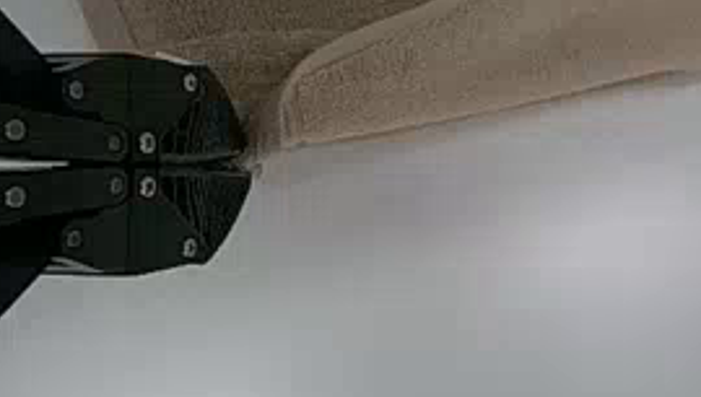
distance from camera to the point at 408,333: 34.7cm
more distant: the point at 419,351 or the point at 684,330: The point at 684,330
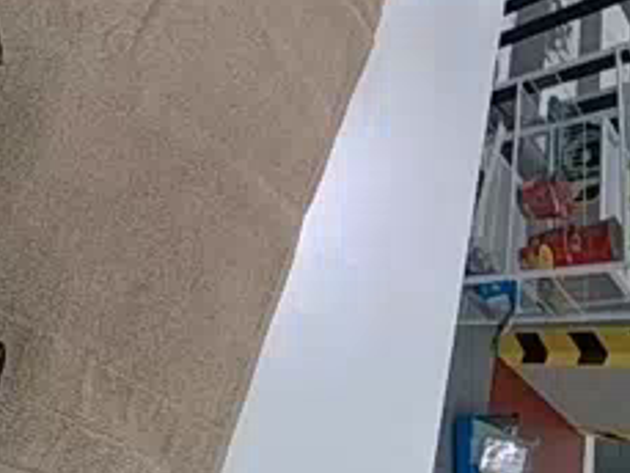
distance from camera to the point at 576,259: 166.0cm
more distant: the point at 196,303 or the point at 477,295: The point at 477,295
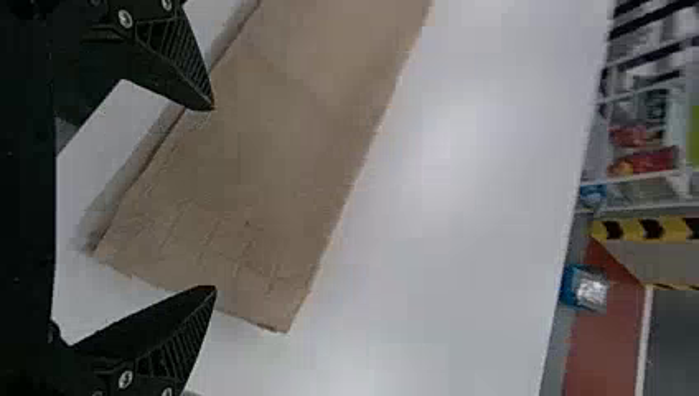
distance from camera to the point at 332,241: 34.9cm
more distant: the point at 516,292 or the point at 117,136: The point at 516,292
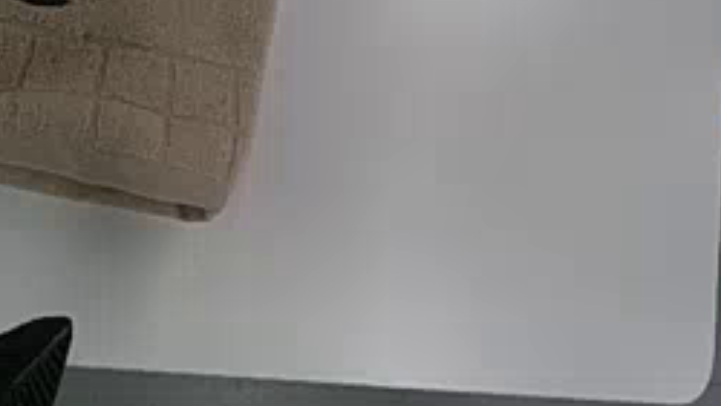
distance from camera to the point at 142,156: 24.3cm
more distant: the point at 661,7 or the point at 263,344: The point at 661,7
